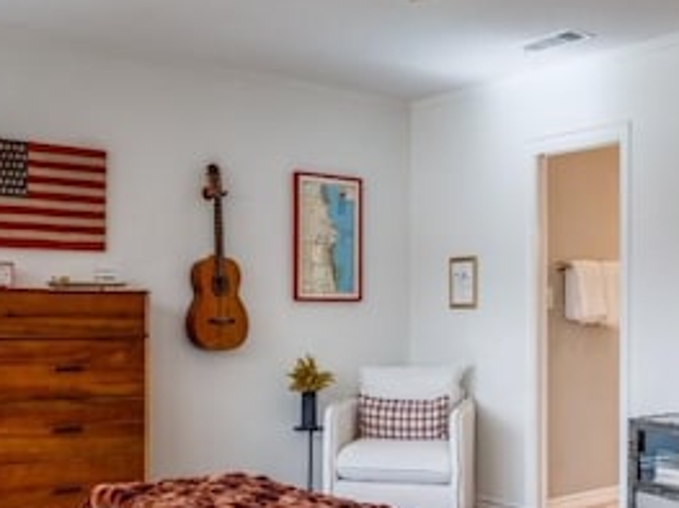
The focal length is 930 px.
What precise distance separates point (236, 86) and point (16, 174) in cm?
140

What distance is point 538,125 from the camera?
537 centimetres

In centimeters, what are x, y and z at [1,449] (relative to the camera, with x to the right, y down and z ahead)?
(-146, 85, 398)

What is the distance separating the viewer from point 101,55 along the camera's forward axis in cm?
490

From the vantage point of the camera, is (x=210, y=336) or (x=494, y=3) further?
(x=210, y=336)

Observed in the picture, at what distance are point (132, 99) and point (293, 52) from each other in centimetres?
88

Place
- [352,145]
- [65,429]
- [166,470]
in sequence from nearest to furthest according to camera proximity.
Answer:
[65,429]
[166,470]
[352,145]

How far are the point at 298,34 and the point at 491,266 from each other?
1860mm

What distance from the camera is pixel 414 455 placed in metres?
4.85

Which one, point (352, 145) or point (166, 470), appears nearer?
point (166, 470)

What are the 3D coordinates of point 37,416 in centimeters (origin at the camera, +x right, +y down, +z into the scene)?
(-133, 72, 407)

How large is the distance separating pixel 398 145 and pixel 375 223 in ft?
1.79

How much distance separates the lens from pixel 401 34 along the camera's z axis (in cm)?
467

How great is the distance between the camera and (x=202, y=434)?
5106 mm

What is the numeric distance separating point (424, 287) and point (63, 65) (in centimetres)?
260

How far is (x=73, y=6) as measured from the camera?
4240mm

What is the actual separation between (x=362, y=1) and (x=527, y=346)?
7.44 feet

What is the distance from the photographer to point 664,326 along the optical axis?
15.2 ft

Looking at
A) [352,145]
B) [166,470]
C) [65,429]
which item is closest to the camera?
[65,429]

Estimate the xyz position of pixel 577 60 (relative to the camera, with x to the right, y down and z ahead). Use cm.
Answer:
(129, -104, 514)

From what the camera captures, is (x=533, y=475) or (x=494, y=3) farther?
(x=533, y=475)

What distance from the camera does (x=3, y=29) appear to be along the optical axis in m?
4.57

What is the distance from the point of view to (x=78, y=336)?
13.8 feet
